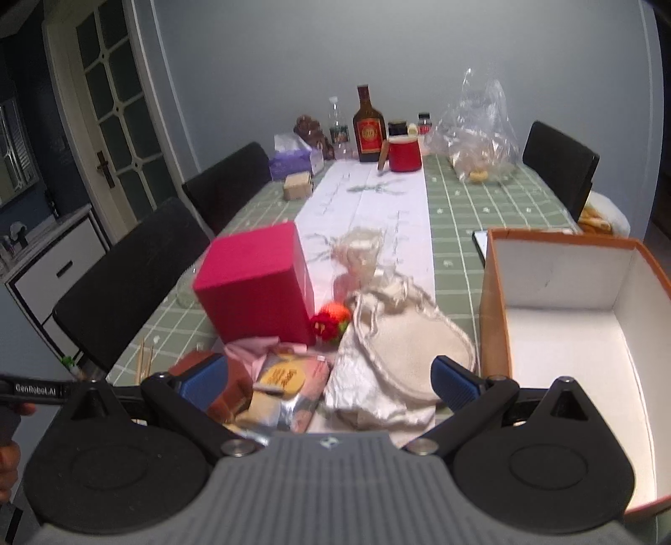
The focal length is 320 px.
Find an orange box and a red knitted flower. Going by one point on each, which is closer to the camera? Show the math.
Orange box: at (581, 307), depth ≈ 31.7 cm
Red knitted flower: at (325, 326), depth ≈ 35.4 cm
Compare the depths: 31.7 < 35.4
Closer: orange box
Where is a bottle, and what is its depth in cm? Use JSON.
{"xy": [369, 122], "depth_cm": 85.9}
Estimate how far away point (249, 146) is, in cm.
98.0
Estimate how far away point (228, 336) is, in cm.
36.2
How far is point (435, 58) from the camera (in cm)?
80.5
